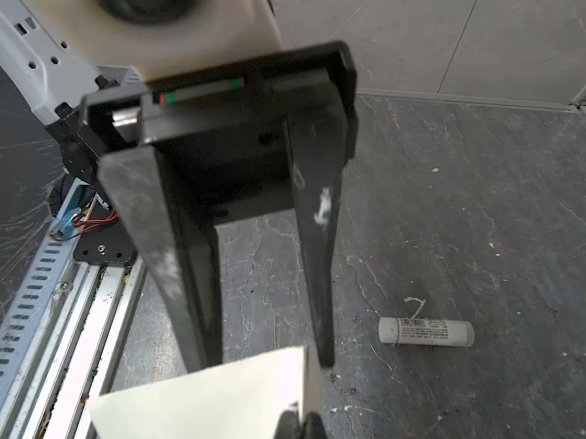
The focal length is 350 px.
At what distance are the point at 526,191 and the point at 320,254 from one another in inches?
20.21

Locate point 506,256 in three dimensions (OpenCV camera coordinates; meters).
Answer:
(0.277, 0.046, 0.444)

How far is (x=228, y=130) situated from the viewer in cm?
12.5

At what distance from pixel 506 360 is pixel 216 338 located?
1.226 feet

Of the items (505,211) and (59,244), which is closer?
(59,244)

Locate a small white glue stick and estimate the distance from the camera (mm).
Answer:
(425,333), 365 mm

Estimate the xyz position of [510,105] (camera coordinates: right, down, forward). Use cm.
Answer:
(38.2, -18.7, 60.6)

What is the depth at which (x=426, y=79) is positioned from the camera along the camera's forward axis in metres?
0.670

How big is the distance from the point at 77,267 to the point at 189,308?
0.380 metres

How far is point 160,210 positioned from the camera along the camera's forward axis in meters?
0.118

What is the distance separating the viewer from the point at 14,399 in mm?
348

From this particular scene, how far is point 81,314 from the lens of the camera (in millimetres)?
396

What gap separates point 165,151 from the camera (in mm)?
128

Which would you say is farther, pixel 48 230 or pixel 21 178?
pixel 21 178

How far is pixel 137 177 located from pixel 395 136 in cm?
50.0

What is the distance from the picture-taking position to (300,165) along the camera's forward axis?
12.1 centimetres

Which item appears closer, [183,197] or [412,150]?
[183,197]

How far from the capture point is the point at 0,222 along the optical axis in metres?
0.454
